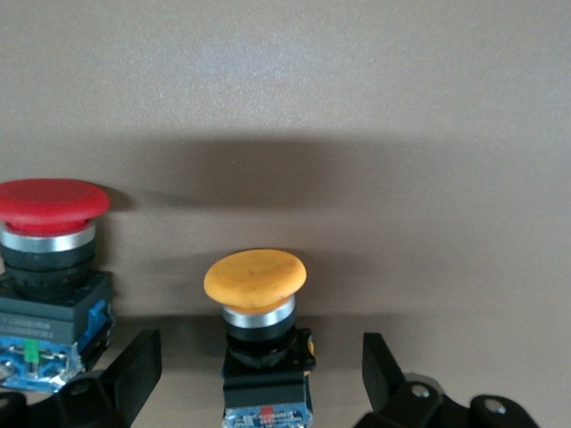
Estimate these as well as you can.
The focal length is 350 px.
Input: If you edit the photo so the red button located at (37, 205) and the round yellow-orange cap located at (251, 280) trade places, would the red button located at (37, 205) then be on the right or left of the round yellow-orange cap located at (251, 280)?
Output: right
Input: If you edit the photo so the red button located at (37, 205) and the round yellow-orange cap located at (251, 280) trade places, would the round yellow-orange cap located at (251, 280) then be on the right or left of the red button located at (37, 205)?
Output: left
